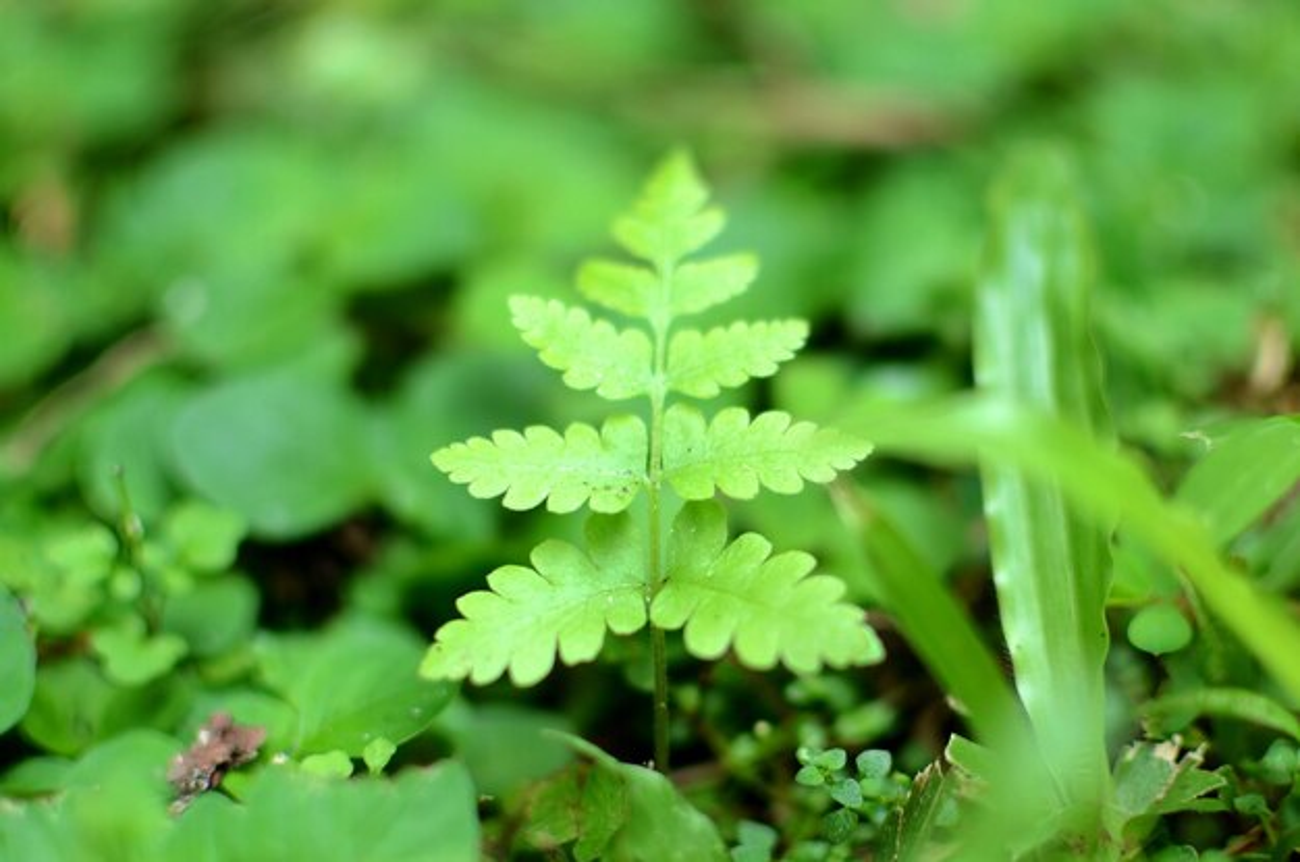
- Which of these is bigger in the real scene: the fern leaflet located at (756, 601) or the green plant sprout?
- The green plant sprout.
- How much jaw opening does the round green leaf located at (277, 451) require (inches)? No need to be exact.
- 1in.
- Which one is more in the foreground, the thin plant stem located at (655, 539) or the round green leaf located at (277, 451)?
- The thin plant stem.
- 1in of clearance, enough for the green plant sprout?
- No.
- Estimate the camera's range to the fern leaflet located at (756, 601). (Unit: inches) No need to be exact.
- 8in.
